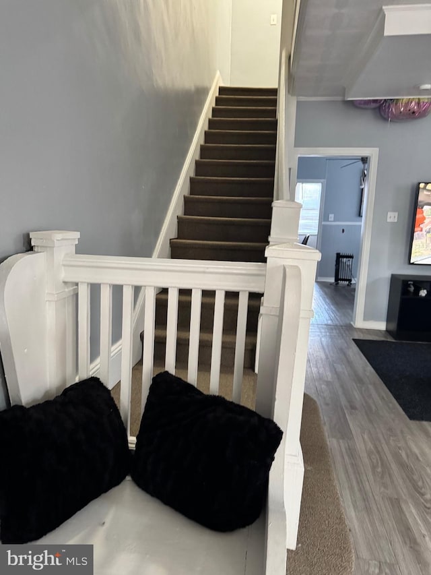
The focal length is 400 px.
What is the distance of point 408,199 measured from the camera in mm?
4305

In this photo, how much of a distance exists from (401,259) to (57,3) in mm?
4088

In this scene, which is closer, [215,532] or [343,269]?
[215,532]

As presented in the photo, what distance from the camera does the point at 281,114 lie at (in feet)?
9.51

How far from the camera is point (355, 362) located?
346 cm

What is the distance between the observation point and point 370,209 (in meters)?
4.36

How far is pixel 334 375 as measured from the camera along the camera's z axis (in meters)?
3.13

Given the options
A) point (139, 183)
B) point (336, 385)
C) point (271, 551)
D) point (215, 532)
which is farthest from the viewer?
point (336, 385)

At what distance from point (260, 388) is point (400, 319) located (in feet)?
11.7

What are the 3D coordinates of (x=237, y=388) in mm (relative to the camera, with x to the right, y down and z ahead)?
(64, 297, 1177)

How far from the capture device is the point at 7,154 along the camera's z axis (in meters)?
1.07

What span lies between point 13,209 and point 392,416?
2410mm

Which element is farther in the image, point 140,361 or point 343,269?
point 343,269

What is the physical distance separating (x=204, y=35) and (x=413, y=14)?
7.18 ft

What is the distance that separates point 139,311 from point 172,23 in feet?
6.39

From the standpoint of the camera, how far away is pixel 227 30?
554 cm

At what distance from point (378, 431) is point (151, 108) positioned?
2.30 metres

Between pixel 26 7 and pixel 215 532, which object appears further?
pixel 26 7

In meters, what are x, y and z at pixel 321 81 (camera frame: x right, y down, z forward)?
(0.98, -1.91, 3.72)

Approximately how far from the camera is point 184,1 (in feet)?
9.79

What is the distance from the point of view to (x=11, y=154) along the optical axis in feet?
3.58

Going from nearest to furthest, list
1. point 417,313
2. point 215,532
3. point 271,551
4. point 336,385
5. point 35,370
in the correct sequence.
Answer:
1. point 271,551
2. point 215,532
3. point 35,370
4. point 336,385
5. point 417,313

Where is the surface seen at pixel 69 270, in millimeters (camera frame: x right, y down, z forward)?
(-434, -50, 1186)
